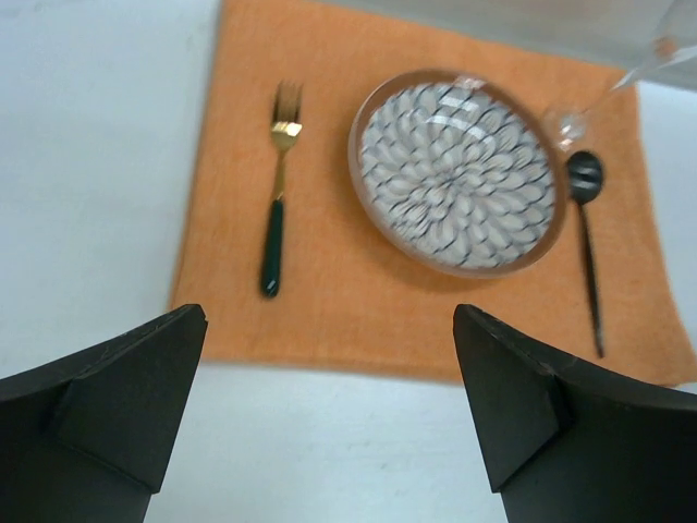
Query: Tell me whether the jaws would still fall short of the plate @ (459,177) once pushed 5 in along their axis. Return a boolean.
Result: True
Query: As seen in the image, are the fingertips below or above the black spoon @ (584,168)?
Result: In the image, the fingertips are below the black spoon @ (584,168).
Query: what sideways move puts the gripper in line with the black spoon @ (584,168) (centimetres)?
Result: Roughly 24.2 cm right.
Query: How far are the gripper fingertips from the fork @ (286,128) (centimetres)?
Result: About 26.4 cm from the fork @ (286,128).
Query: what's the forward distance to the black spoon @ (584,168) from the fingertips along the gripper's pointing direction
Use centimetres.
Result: Roughly 26.4 cm.
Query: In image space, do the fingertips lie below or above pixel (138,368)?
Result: The fingertips appear above pixel (138,368) in the shot.
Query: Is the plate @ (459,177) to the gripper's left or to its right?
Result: The answer is right.
